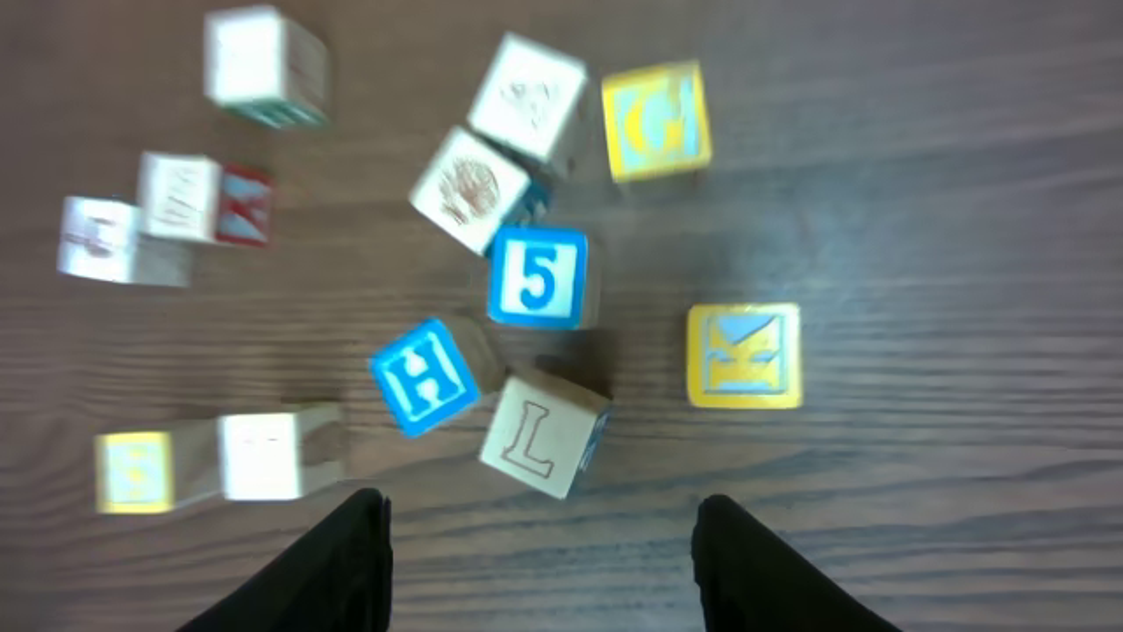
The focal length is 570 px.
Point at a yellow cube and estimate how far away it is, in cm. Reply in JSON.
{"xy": [743, 336], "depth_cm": 16.1}
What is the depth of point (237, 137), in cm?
23.9
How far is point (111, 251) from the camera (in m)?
0.217
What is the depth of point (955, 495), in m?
0.174
